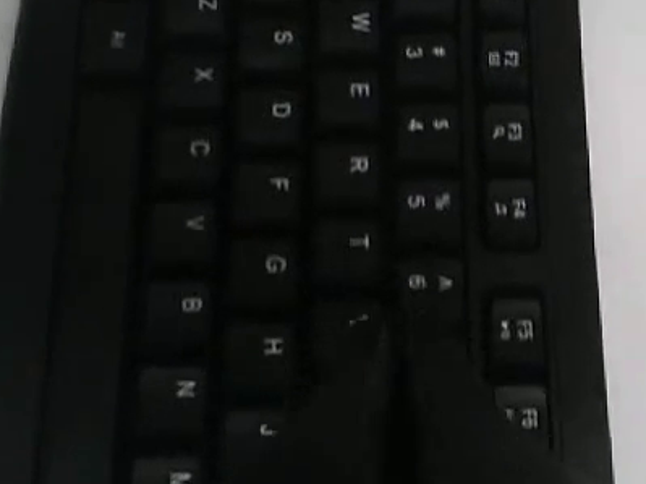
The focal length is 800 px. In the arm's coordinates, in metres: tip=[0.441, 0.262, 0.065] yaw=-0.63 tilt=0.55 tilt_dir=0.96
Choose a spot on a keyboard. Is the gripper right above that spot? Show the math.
Keyboard: pixel (293, 123)
Spot straight below the gripper: (391, 399)
Gap right in the image ~ -0.024 m
Gap up in the image ~ 0.063 m
Image right, in the arm's axes = (cos(yaw), sin(yaw)) = (cos(-0.63), sin(-0.63)) = (0.808, -0.589)
Image up, in the arm's axes = (-sin(yaw), cos(yaw)) = (0.589, 0.808)
Move = gap right * image right + gap up * image up = -0.024 * (0.808, -0.589) + 0.063 * (0.589, 0.808) = (0.018, 0.065) m
Target = tip + move = (0.441, 0.262) + (0.018, 0.065) = (0.459, 0.327) m
Distance to move = sqrt(0.018**2 + 0.065**2) = 0.067 m
Lined up (within 0.02 m)? 0.067 >= 0.02, so no
